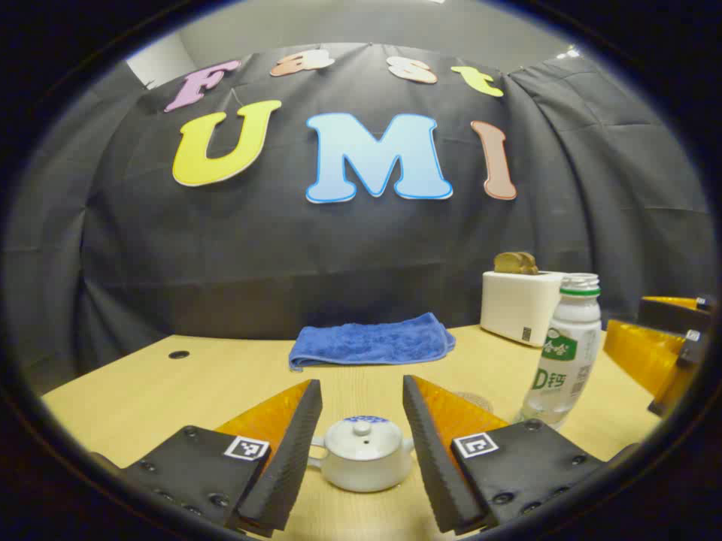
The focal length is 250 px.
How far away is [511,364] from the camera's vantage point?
1.203ft

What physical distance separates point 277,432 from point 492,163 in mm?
821

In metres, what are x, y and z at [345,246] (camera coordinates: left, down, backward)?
(0.038, -0.066, -0.580)

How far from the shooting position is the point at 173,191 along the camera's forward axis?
499mm

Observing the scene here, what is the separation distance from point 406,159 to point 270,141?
0.393m

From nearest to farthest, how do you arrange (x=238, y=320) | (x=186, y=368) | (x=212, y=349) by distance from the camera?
1. (x=186, y=368)
2. (x=212, y=349)
3. (x=238, y=320)

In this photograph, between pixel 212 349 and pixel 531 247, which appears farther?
pixel 531 247

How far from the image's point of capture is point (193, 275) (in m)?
0.538

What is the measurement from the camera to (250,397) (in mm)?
311

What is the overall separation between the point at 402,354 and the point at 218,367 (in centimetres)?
39.9

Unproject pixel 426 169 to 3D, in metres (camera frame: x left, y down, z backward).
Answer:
(-0.179, -0.311, -0.576)

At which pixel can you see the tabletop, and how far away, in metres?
[175,391], 0.278 metres

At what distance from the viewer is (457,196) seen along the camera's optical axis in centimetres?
58.9

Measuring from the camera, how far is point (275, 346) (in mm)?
552

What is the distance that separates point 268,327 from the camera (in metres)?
0.582

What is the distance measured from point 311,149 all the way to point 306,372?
62.9 cm

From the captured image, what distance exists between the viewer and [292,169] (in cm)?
56.7

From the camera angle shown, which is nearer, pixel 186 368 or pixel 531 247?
pixel 186 368
